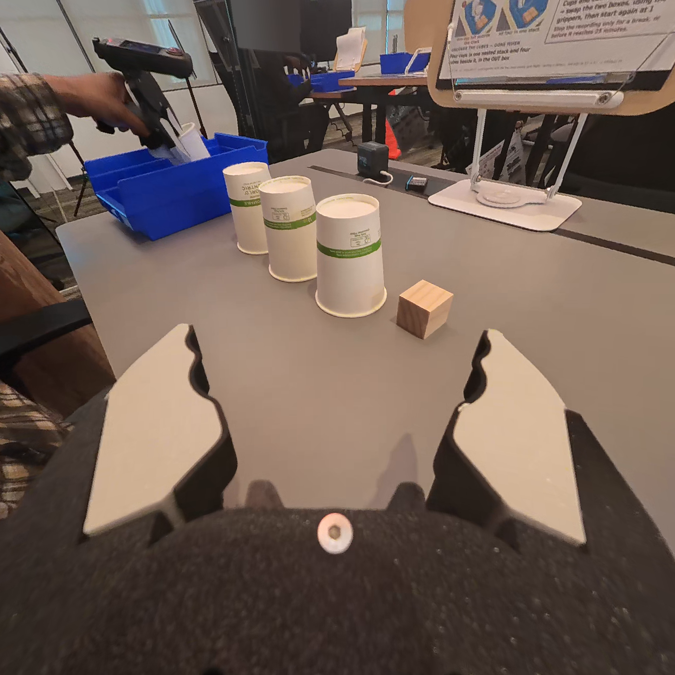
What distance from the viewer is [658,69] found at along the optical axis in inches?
12.38

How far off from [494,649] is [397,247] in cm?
44.1

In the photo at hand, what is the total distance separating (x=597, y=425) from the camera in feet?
0.72

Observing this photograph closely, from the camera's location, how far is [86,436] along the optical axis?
0.226 feet

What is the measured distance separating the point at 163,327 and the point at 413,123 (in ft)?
10.09

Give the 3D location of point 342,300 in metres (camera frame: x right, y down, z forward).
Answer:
(0.006, -0.042, 0.315)

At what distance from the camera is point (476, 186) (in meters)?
0.57

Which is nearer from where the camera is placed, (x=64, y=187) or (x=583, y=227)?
(x=583, y=227)

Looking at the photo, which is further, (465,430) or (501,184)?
(501,184)

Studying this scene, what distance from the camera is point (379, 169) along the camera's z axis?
66.6 cm

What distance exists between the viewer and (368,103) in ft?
6.57

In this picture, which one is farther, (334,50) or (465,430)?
(334,50)

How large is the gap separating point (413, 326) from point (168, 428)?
255 millimetres

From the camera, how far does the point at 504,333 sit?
0.964 feet

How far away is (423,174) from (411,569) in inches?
30.69

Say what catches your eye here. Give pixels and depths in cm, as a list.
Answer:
- blue bin (174,198): 49.2 cm
- uncovered wooden cube (423,309): 27.1 cm

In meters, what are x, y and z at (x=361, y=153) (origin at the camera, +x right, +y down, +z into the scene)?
(0.058, -0.435, 0.668)

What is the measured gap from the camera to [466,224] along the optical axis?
47.6 centimetres
